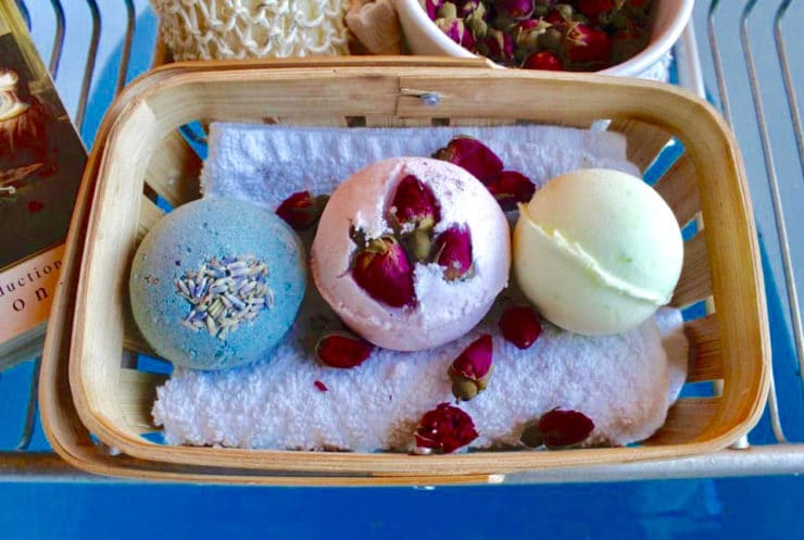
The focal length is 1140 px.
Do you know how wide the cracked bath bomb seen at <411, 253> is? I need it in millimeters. The cracked bath bomb seen at <411, 253>: about 69 millimeters.
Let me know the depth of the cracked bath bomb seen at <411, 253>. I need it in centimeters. 40.5 centimeters or so.
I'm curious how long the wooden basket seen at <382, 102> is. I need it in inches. Probably 10.3 inches.
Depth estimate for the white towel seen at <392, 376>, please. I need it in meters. About 0.430 meters.
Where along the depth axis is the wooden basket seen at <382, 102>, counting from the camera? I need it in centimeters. About 45.2 centimeters.
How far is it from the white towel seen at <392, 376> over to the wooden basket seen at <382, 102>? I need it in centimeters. The distance is about 10.9 centimeters.
